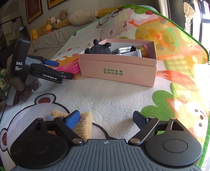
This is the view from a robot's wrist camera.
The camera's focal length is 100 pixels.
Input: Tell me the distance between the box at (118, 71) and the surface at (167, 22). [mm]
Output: 381 mm
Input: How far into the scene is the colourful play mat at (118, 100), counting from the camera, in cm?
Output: 19.4 cm
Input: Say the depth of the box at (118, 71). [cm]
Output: 22.1 cm
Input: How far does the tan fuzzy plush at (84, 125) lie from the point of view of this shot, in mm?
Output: 128 mm
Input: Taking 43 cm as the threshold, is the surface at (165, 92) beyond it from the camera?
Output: No
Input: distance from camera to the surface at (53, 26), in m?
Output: 1.217 m
